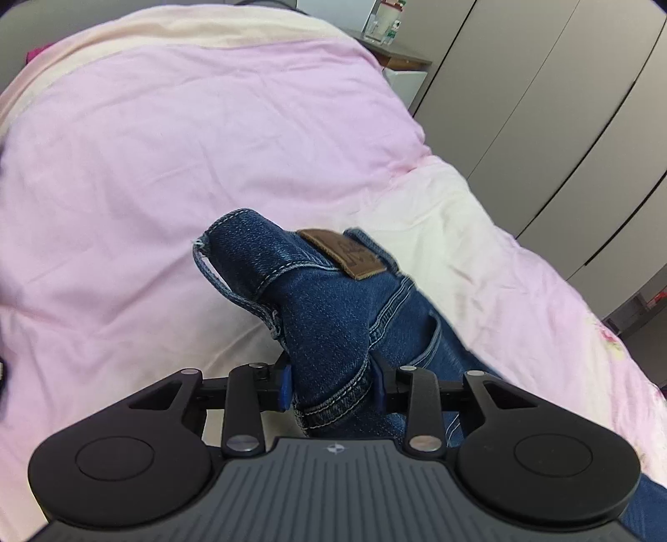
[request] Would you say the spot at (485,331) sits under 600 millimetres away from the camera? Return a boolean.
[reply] true
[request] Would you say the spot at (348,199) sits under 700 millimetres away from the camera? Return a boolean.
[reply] true
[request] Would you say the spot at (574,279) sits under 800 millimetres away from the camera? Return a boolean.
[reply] false
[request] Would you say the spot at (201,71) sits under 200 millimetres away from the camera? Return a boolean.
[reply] false
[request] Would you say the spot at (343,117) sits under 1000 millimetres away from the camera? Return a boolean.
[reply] true
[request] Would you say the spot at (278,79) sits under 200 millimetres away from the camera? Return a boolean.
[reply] false
